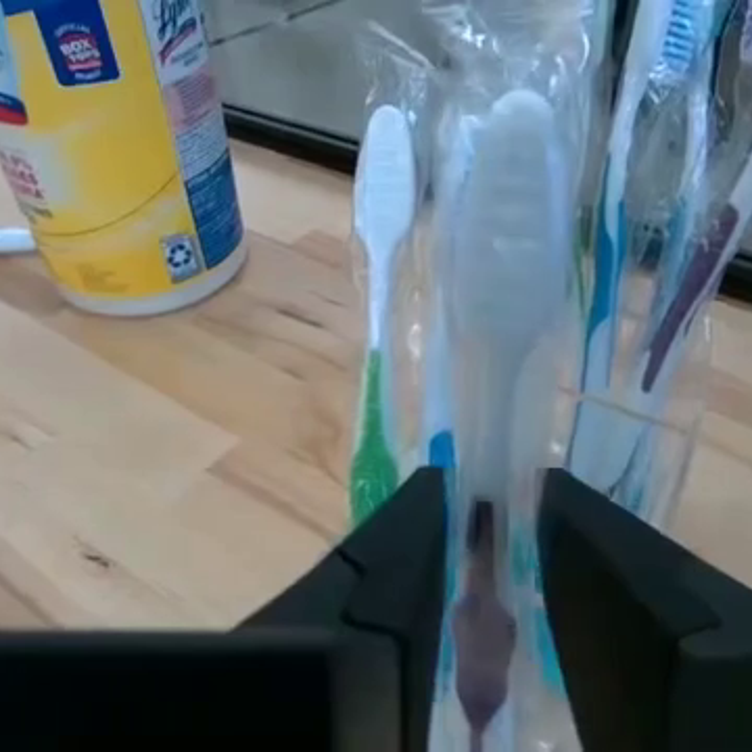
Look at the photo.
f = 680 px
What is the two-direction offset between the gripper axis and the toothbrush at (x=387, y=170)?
1.9 cm left, 4.6 cm up
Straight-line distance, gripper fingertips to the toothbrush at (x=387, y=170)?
~7.6 cm
